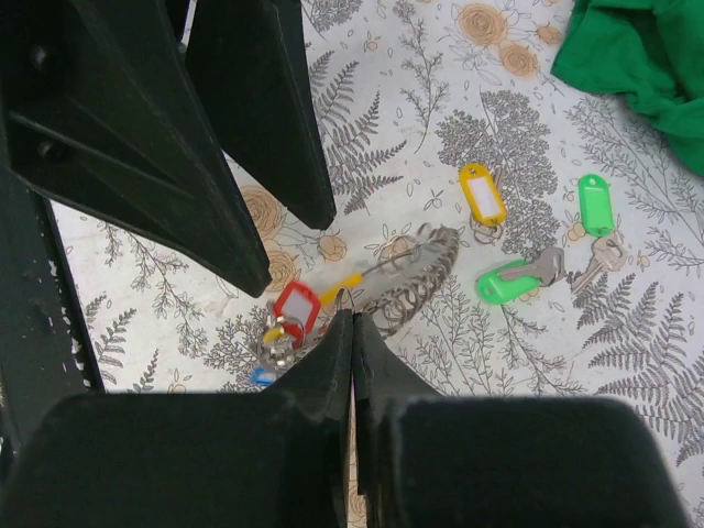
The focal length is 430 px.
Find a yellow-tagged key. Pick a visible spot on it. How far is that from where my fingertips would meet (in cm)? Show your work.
Where the fingertips would meet: pixel (353, 322), depth ≈ 14.9 cm
Yellow-tagged key: pixel (482, 195), depth ≈ 29.4 cm
Forward = object depth − fingertip depth = 29.4 − 14.9 = 14.5 cm
Right of the fingertips ≈ 8.7 cm
Down from the fingertips ≈ -6.9 cm
Straight-line distance = √(forward² + right² + down²) = √(14.5² + 8.7² + (-6.9)²) = 18.3 cm
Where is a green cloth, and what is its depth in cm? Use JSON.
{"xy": [636, 48], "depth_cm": 32.4}
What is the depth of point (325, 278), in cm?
27.3
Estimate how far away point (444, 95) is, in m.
0.315
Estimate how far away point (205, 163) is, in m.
0.110
